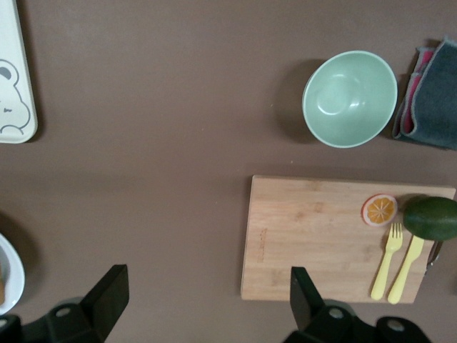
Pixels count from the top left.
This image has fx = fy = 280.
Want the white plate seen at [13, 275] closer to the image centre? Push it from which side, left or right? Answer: left
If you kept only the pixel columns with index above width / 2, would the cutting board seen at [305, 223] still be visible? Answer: yes
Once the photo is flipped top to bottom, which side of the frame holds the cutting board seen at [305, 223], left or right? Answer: right
